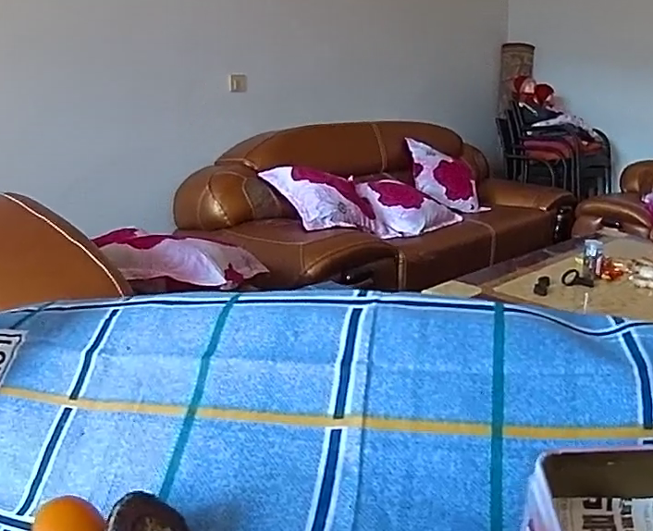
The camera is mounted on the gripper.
the spot at pixel (343, 168) distance from lens = 2.75 meters
estimated 3D distance, the spot at pixel (273, 512) to the spot at pixel (343, 168) = 2.59 meters
depth at the spot at pixel (348, 115) = 3.16 meters
which farther the spot at pixel (237, 282) or the spot at pixel (275, 6) = the spot at pixel (275, 6)
